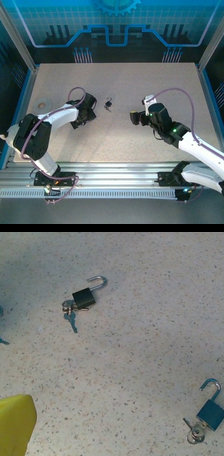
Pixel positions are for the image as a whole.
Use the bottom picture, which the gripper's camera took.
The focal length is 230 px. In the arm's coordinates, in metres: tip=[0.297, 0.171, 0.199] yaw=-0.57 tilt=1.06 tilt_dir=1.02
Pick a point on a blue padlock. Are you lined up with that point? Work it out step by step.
Blue padlock: pixel (211, 413)
Where the gripper would land if lowered straight down: (156, 451)
Error right in the picture ≈ 0.062 m
Error up in the picture ≈ 0.036 m
Picture right, in the arm's axes = (cos(yaw), sin(yaw)) = (cos(-0.57), sin(-0.57)) = (0.842, -0.540)
Picture up, in the arm's axes = (-sin(yaw), cos(yaw)) = (0.540, 0.842)
Move = error right * picture right + error up * picture up = 0.062 * (0.842, -0.540) + 0.036 * (0.540, 0.842) = (0.072, -0.003) m
Target = tip + move = (0.297, 0.171) + (0.072, -0.003) = (0.369, 0.168) m
Distance to move = sqrt(0.072^2 + (-0.003)^2) = 0.072 m
Lined up (within 0.02 m)? 0.072 >= 0.02, so no
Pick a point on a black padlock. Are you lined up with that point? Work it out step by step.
Black padlock: pixel (84, 297)
Where the gripper would land if lowered straight down: (156, 451)
Error right in the picture ≈ -0.103 m
Error up in the picture ≈ 0.202 m
Picture right, in the arm's axes = (cos(yaw), sin(yaw)) = (cos(-0.57), sin(-0.57)) = (0.842, -0.540)
Picture up, in the arm's axes = (-sin(yaw), cos(yaw)) = (0.540, 0.842)
Move = error right * picture right + error up * picture up = -0.103 * (0.842, -0.540) + 0.202 * (0.540, 0.842) = (0.022, 0.226) m
Target = tip + move = (0.297, 0.171) + (0.022, 0.226) = (0.319, 0.397) m
Distance to move = sqrt(0.022^2 + 0.226^2) = 0.227 m
Lined up (within 0.02 m)? 0.227 >= 0.02, so no
